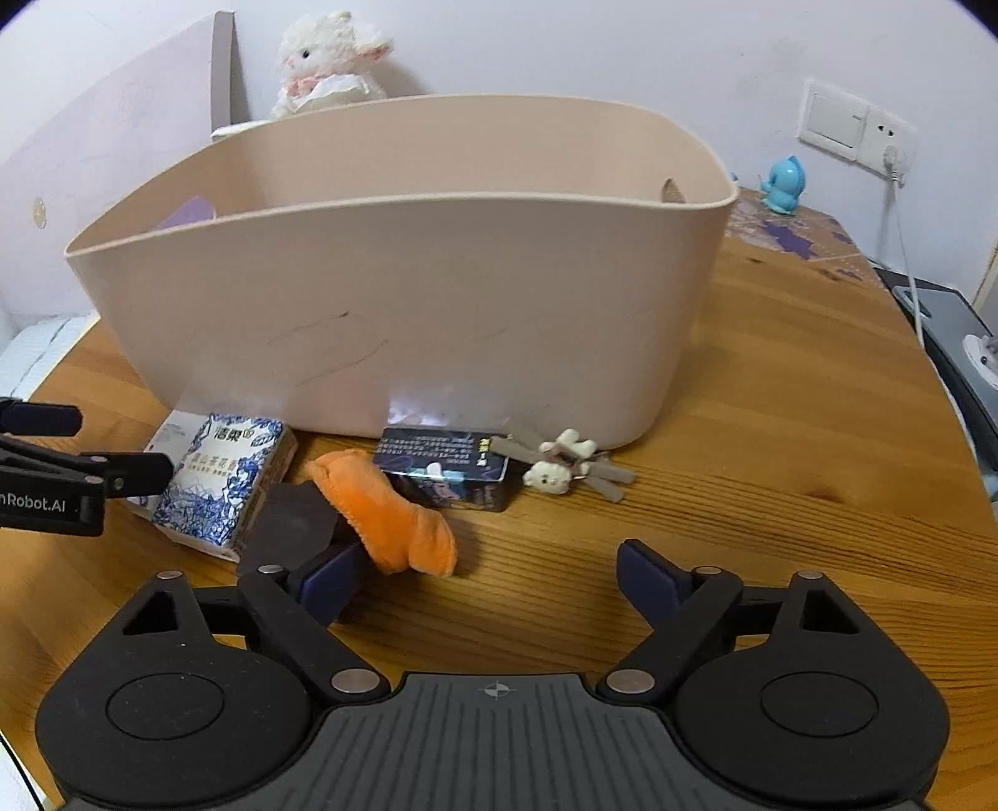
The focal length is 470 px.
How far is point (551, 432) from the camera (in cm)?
18.2
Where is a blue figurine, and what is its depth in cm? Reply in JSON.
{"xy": [784, 184], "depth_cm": 39.1}
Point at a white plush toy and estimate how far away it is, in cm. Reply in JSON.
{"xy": [327, 55], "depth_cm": 37.7}
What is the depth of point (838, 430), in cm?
21.0
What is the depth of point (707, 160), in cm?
15.1
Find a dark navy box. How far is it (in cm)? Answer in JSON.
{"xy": [435, 466], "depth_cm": 17.3}
